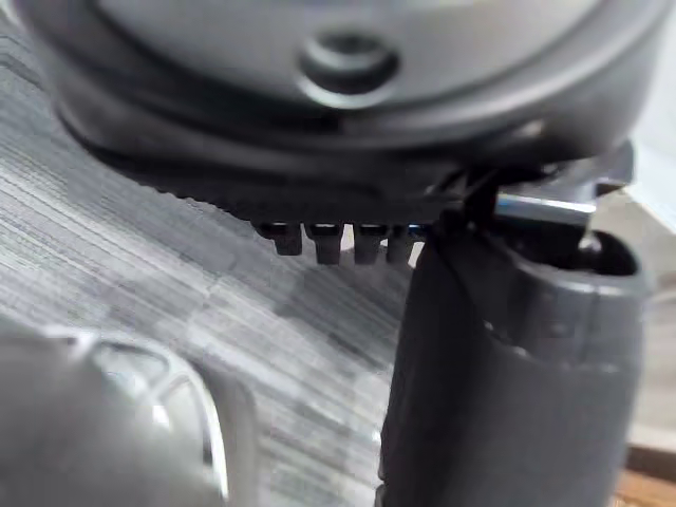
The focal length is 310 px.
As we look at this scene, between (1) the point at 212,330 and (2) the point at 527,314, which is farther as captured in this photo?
(1) the point at 212,330

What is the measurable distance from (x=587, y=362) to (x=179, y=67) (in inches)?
2.82

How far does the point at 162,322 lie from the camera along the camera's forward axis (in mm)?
542

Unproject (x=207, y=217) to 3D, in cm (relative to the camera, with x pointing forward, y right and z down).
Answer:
(58.2, -26.5, -9.8)

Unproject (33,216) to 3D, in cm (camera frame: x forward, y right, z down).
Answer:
(48.3, -49.3, -8.4)

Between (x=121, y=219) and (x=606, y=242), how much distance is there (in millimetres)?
644

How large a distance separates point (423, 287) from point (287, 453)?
0.67 metres

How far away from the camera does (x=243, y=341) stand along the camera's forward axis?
0.59 meters

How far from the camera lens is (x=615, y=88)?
4.5cm

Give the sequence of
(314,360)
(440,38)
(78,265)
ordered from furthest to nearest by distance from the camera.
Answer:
1. (314,360)
2. (78,265)
3. (440,38)

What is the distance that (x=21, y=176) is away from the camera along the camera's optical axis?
0.48 meters

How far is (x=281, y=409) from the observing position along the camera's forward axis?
0.61 m

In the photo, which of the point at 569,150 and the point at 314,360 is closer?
the point at 569,150

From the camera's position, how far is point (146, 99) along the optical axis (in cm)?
4.5

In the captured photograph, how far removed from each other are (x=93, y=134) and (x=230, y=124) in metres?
0.03

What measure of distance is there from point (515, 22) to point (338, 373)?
2.233 feet

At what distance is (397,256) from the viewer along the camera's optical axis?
0.378 feet

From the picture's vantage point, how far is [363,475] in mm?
683

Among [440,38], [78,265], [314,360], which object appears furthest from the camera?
[314,360]

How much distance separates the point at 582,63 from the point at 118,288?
0.64 m

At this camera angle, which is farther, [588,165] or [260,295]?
[260,295]

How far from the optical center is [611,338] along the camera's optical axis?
46 mm

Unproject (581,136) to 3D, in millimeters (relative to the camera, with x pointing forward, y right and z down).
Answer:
(50, 37, -21)
